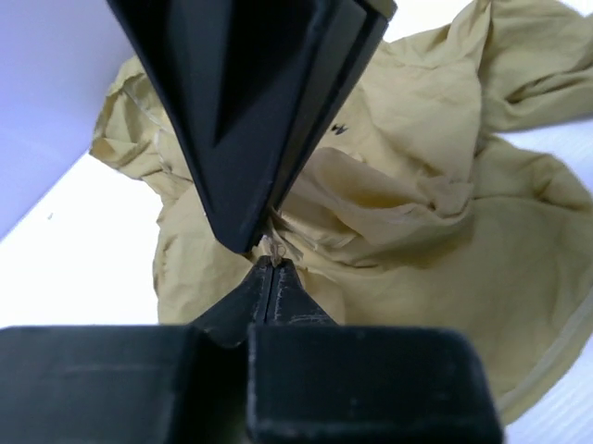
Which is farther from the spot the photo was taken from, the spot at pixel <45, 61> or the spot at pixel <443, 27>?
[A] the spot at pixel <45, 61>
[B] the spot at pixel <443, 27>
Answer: A
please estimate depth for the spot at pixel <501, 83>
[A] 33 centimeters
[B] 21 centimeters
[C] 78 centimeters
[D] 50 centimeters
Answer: A
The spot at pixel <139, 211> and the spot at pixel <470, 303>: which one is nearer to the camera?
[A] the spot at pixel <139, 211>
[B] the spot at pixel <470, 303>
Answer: B
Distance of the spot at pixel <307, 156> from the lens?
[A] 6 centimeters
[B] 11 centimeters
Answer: B
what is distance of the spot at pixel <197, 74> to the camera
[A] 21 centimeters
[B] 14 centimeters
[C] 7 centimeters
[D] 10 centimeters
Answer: D
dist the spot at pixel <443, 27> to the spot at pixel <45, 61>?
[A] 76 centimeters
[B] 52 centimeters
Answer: B
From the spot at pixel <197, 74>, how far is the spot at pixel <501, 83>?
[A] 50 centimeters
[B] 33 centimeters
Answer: B
